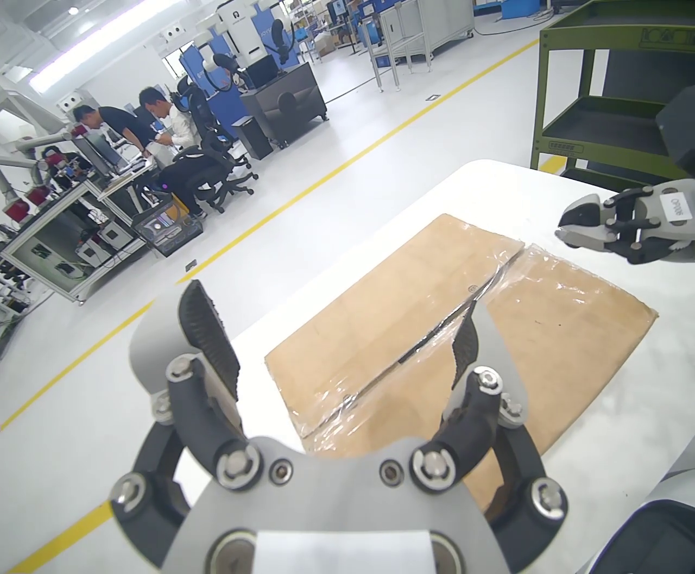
Which has the larger distance to the camera, the spot at [132, 57] or the spot at [214, 19]? Answer: the spot at [132, 57]
As seen in the photo, which lies farther from the camera: the spot at [499, 25] or the spot at [158, 208]? Answer: the spot at [499, 25]
Which is closest to the camera between the spot at [408, 428] and the spot at [377, 118]? Answer: the spot at [408, 428]
Work out how far the spot at [562, 529] is from the camera's viewpoint. Answer: 0.8 ft
Not the pixel distance, the real one: how far is the spot at [562, 529] from the spot at [214, 19]? Answer: 14.1 ft
